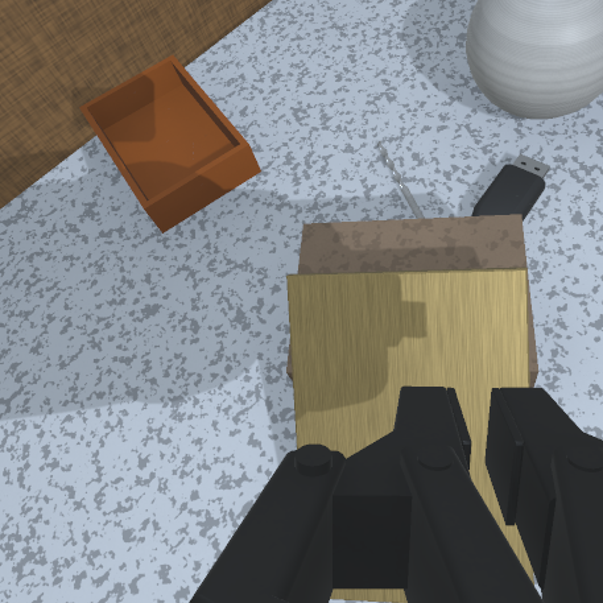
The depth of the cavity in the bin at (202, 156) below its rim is 1.6 cm.
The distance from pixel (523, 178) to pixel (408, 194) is 4.9 cm.
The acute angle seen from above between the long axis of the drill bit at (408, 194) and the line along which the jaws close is 69 deg.
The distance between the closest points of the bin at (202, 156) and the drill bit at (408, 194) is 5.7 cm.
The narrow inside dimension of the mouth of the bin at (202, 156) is 4.8 cm.
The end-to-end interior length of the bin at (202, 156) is 7.7 cm.
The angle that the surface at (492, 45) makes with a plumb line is 26 deg.
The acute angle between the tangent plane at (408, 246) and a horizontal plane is 0 deg.
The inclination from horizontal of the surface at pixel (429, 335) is 37 deg.
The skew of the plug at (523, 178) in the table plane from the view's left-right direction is 51 deg.
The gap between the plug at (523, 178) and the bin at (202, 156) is 10.3 cm.
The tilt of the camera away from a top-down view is 30 deg.
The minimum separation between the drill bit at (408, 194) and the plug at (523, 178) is 1.7 cm.
